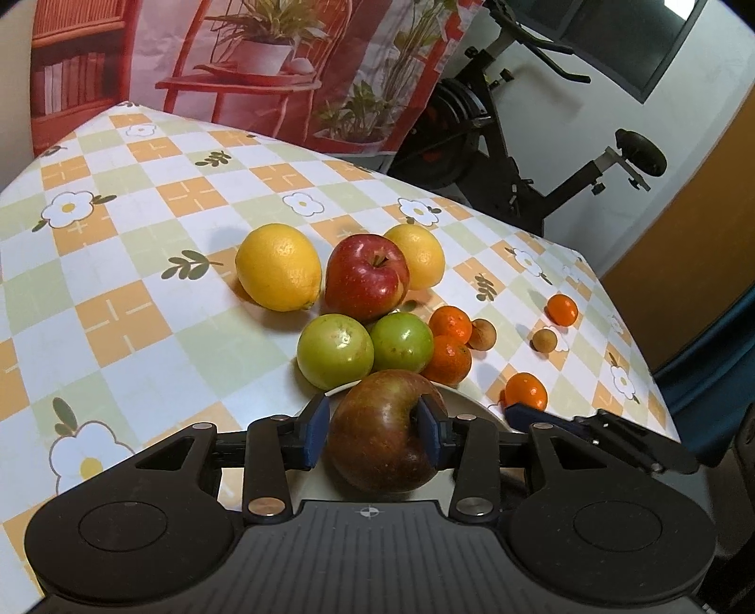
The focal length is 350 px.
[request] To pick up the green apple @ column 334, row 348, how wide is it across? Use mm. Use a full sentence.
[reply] The physical width of the green apple @ column 334, row 348 comes out to 46mm.
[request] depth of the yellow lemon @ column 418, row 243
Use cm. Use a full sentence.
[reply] The yellow lemon @ column 418, row 243 lies at roughly 29cm from the camera.
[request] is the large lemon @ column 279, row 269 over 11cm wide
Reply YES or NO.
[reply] NO
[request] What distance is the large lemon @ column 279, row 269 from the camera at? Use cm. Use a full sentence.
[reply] In this image, the depth of the large lemon @ column 279, row 269 is roughly 22cm.
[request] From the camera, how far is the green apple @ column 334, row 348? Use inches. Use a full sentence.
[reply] The distance between the lens and the green apple @ column 334, row 348 is 8in.
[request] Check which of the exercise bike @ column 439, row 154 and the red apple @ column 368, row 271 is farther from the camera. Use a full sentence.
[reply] Looking at the exercise bike @ column 439, row 154 and the red apple @ column 368, row 271, the one further back is the exercise bike.
